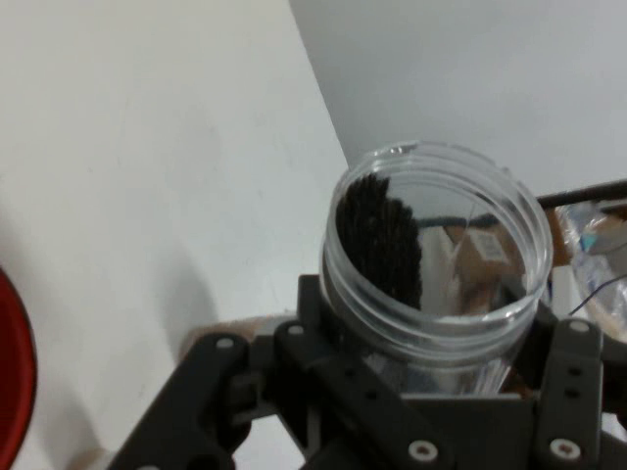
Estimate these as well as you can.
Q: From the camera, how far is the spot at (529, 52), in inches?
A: About 39.2 inches
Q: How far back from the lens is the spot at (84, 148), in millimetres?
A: About 444 millimetres
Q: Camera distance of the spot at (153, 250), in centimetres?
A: About 48.2 centimetres
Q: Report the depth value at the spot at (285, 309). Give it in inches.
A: About 24.6 inches
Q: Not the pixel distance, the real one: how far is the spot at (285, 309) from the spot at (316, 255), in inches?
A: About 3.9 inches
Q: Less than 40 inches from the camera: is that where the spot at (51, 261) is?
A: Yes
